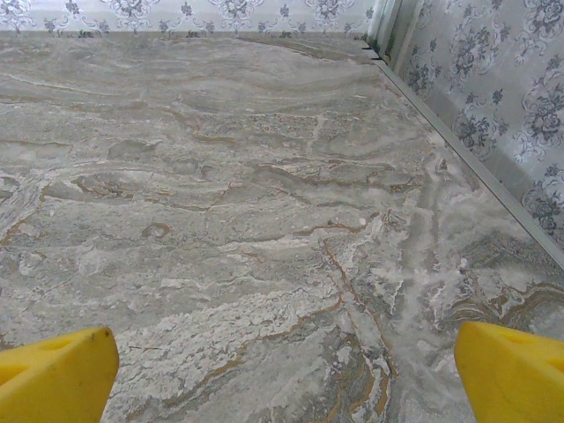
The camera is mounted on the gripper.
z offset pixel (281, 143) from pixel (506, 281)	6.5 centimeters
point-to-point distance pixel (281, 143)–pixel (164, 186)	9.4 centimeters
spatial distance pixel (130, 163) to pixel (446, 275)	21.0 centimeters
pixel (446, 275) depth estimate	19.6 centimeters
distance camera to pixel (164, 186)	22.0 centimeters
pixel (130, 163) observed depth	23.0 centimeters
camera depth of pixel (509, 100)	32.1 centimeters
camera-to-pixel (33, 301) distance	16.1 centimeters
